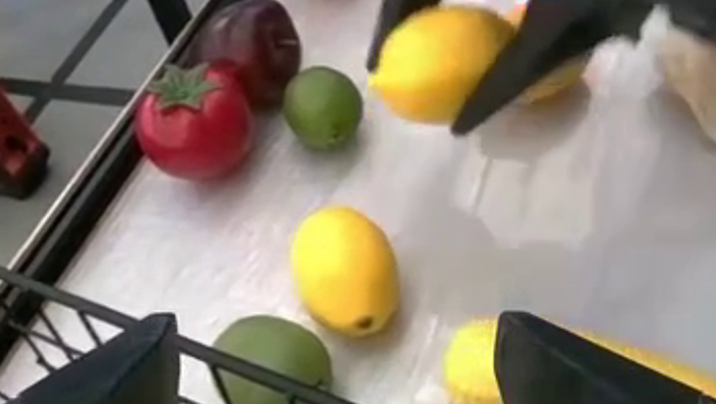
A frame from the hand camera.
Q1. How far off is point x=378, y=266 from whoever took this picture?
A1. about 30.9 cm

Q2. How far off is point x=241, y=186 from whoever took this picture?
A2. about 41.5 cm

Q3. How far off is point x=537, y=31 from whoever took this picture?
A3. about 26.6 cm

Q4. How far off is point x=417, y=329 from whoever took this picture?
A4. about 33.1 cm

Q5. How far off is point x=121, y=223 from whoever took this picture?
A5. about 41.6 cm

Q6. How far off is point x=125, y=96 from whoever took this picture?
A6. about 192.2 cm

